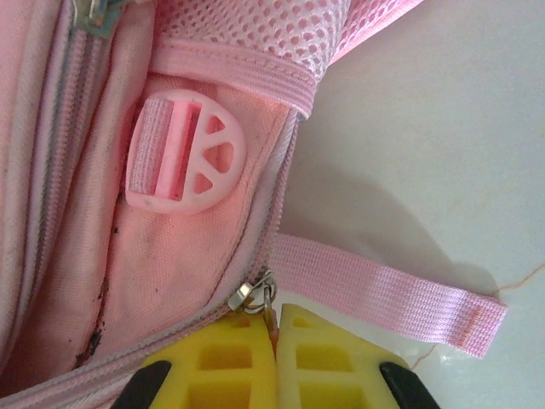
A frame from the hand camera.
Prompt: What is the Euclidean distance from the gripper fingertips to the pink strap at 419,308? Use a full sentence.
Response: The gap from the gripper tips to the pink strap at 419,308 is around 70 mm.

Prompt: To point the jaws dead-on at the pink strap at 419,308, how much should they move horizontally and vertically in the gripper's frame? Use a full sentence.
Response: To line the gripper up with the pink strap at 419,308 in its own frame, it should move 58 mm to the right and 24 mm down.

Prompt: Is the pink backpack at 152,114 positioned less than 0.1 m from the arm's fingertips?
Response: Yes.

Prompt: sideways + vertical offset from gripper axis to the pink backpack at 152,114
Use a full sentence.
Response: To line the gripper up with the pink backpack at 152,114 in its own frame, it should move 31 mm to the left and 55 mm up.

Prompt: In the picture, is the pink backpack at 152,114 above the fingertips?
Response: Yes.

